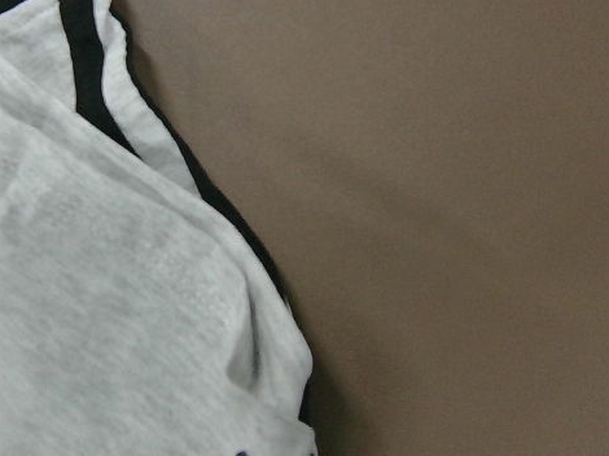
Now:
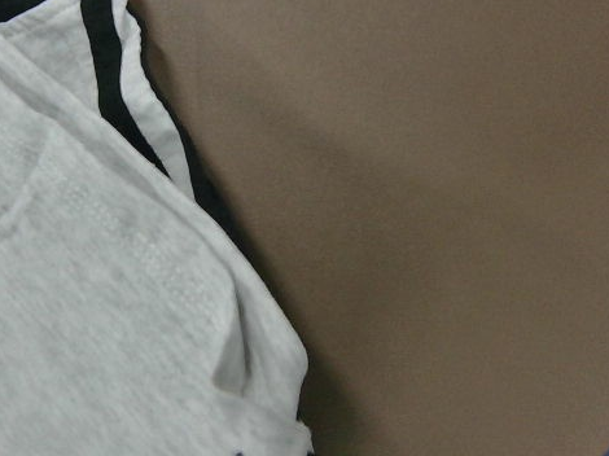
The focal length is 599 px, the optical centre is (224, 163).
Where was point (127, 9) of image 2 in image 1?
[110, 12]
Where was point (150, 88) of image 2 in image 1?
[140, 96]
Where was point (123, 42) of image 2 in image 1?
[106, 46]
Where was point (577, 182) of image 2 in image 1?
[604, 201]
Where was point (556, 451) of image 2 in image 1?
out of view
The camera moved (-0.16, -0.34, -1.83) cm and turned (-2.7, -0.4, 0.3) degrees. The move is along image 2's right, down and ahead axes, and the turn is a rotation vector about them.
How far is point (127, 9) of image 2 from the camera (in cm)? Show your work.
Same point in image 1: (110, 12)
Lens distortion: small
Without the rotation = (110, 12) rotated by (2.7, 0.4, -0.3) degrees = (112, -18)
Shift in y = -18 - 9 = -27 px
Pixels from centre = -18 - 163 = -181 px
Depth = (focal length · move down - pixels from centre · move ahead) / shift = (599 · (-0.34) - (-181) · (-1.83)) / (-27) = (-203.66 - 331.23) / (-27) = -534.89 / (-27) = 19.8 cm
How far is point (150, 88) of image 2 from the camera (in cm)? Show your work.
Same point in image 1: (140, 96)
Lens distortion: small
Without the rotation = (140, 96) rotated by (2.7, 0.4, -0.3) degrees = (143, 68)
Shift in y = 68 - 88 = -20 px
Pixels from centre = 68 - 163 = -95 px
Depth = (focal length · move down - pixels from centre · move ahead) / shift = (599 · (-0.34) - (-95) · (-1.83)) / (-20) = (-203.66 - 173.85) / (-20) = -377.51 / (-20) = 18.9 cm
